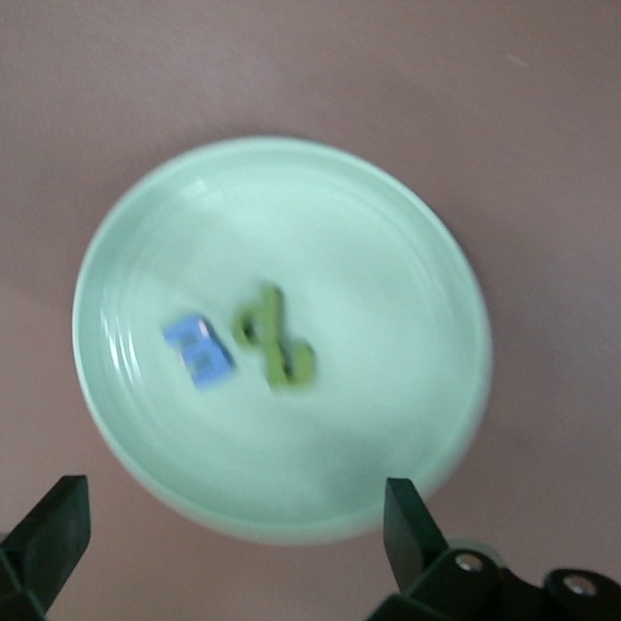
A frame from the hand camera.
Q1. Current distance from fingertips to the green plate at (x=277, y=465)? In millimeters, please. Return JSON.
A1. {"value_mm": 112}

